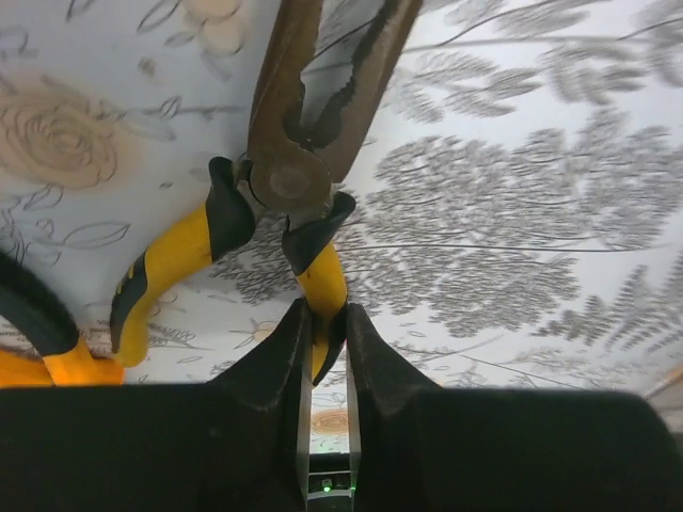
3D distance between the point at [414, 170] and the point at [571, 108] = 0.042 metres.
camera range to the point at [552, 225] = 0.137 metres.
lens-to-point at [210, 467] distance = 0.036 metres.
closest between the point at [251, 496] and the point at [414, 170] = The point at [251, 496].
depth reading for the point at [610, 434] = 0.031 metres.
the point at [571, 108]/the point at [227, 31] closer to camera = The point at [227, 31].
